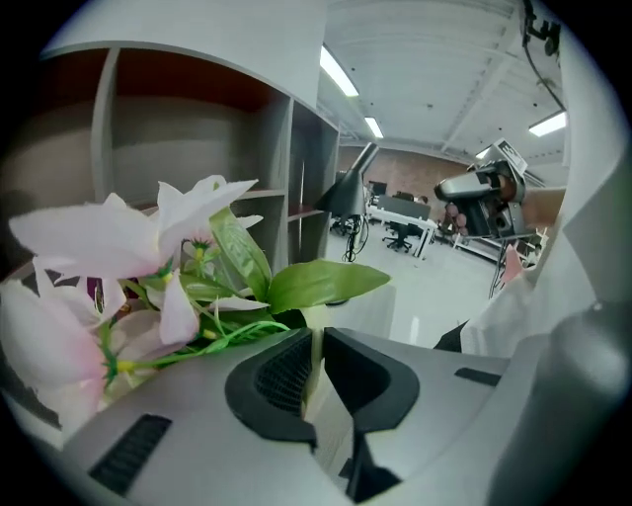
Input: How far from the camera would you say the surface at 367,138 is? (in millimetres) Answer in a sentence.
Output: From where the picture was taken, the surface at 367,138 is about 3687 millimetres away.
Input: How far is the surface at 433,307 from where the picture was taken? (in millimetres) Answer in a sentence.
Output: The camera is separated from the surface at 433,307 by 1397 millimetres.
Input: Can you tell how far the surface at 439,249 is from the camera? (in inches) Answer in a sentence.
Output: The depth of the surface at 439,249 is 116.8 inches.
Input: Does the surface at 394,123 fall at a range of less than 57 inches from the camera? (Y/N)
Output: N
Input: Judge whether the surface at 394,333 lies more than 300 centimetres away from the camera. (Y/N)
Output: N
